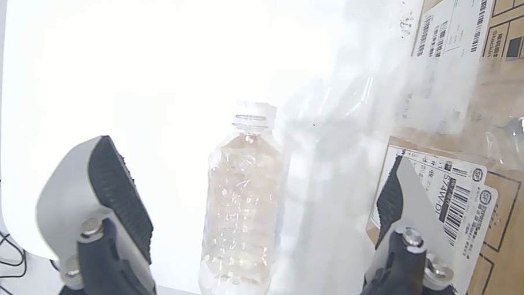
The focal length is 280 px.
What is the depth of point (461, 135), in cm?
15.9
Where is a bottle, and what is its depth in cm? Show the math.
Pixel: (246, 168)
Opposite edges: (207, 201), (278, 208)
Span in pixels = √((278 − 207)² + (208 − 201)²) = 71 px
Physical span ≈ 7.0 cm
Distance from the camera = focal length × physical span ÷ span in pixels = 280 × 7.0 ÷ 71 = 27.6 cm
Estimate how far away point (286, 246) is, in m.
0.29
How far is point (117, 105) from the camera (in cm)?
28.1
